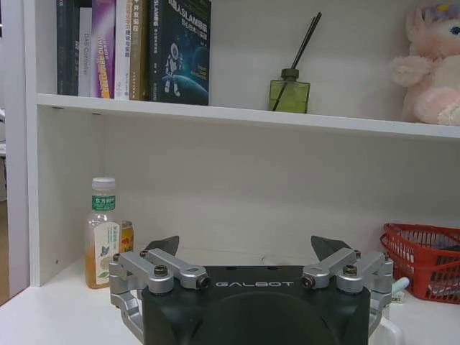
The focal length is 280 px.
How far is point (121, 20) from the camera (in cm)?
49.5
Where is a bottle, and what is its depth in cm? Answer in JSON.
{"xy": [103, 229], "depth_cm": 50.6}
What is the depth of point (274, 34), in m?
0.659
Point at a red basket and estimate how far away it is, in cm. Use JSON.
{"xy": [424, 251], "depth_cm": 54.6}
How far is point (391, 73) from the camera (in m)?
0.586
